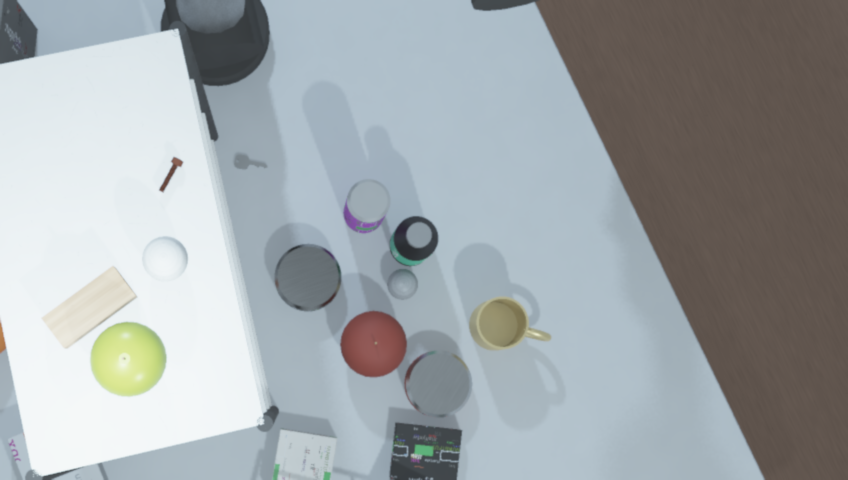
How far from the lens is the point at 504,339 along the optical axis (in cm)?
183.7

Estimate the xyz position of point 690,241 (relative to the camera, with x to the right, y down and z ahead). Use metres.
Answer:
(0.521, 0.003, 2.765)

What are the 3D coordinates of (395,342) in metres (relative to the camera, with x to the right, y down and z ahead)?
(-0.035, 0.127, 1.757)

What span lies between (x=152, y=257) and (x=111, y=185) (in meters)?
0.087

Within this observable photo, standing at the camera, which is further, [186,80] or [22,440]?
[22,440]

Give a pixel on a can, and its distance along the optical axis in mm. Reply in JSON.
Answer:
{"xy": [366, 205], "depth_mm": 1707}

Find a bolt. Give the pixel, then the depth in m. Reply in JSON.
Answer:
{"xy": [171, 172], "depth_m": 1.258}

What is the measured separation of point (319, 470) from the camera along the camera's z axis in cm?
177.3

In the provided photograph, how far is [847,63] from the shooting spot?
2832mm

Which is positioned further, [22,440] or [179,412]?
[22,440]

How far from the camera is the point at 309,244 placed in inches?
70.80

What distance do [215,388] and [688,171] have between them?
5.593ft

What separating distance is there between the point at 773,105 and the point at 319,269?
4.409 feet

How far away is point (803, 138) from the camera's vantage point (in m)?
2.807

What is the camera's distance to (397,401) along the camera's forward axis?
182.1 centimetres

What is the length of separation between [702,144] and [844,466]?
684mm

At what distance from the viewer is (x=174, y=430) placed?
4.075 ft

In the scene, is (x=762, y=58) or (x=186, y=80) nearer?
(x=186, y=80)

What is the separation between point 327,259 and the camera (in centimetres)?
179.6
